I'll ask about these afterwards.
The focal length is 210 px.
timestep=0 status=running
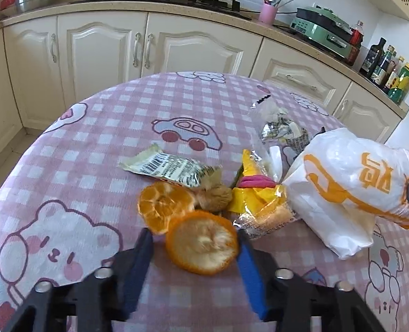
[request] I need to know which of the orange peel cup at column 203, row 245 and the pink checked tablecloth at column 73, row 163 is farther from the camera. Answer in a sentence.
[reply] The pink checked tablecloth is deeper.
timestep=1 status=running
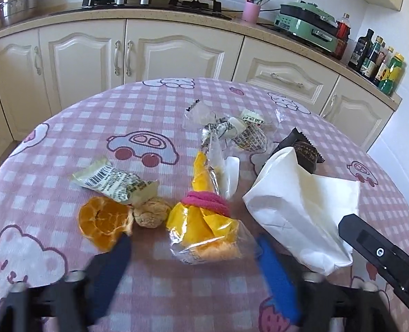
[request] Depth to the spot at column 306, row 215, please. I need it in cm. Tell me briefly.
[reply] Estimated at 11.9 cm.
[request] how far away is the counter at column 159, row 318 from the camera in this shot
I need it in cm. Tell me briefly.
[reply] Maybe 9.6 cm.
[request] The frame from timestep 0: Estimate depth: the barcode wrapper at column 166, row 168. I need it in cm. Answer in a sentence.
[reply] It's about 15.2 cm away.
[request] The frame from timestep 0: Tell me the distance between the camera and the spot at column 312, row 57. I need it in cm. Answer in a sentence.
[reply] It's about 64.7 cm away.
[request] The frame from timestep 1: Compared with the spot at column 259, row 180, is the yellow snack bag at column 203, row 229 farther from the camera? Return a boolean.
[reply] false
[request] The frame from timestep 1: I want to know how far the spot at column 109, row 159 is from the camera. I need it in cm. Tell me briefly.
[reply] About 17.3 cm.
